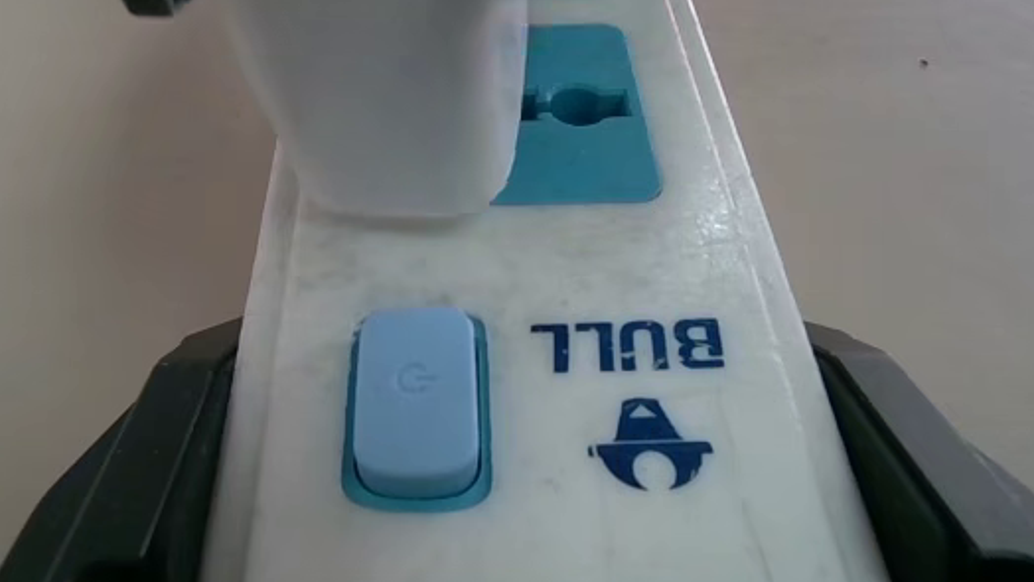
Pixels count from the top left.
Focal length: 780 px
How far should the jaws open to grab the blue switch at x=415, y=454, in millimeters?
13
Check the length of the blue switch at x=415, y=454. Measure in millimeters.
19
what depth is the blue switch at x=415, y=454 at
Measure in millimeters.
68
